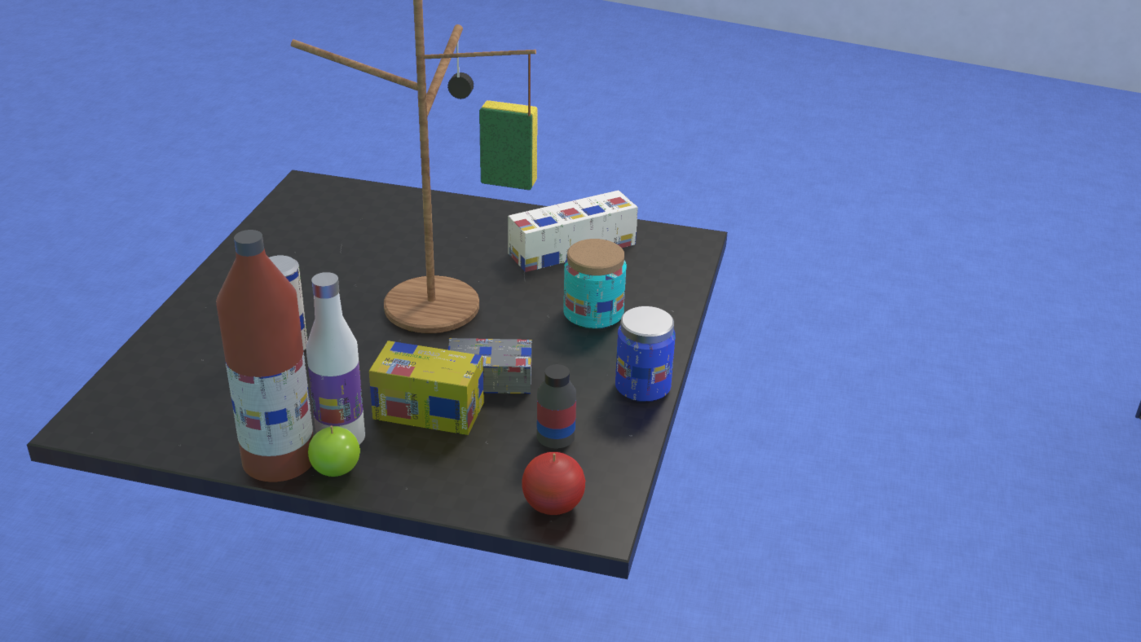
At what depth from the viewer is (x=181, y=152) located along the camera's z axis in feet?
13.071

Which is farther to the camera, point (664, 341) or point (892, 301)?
point (892, 301)

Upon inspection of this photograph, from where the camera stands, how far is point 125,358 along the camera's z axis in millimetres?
1691

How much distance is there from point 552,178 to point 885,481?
1589 mm

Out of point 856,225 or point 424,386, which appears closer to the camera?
point 424,386

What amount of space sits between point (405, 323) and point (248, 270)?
41.9 centimetres

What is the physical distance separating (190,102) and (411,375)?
3.083 meters

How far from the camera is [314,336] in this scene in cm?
146.2

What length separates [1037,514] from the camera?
2.670 m

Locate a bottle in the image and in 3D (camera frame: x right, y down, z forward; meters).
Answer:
(265, 363), at (-0.340, 0.048, 1.397)

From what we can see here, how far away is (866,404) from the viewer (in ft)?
9.763

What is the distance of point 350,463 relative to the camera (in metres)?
1.482

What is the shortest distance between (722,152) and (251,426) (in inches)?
111.97

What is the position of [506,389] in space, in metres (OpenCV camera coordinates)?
(-0.084, 0.090, 1.642)

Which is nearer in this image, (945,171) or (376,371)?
(376,371)

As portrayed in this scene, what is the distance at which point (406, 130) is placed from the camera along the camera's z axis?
4155mm

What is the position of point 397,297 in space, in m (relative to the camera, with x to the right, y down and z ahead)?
(-0.249, -0.033, 1.805)

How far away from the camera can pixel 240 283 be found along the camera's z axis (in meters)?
1.359
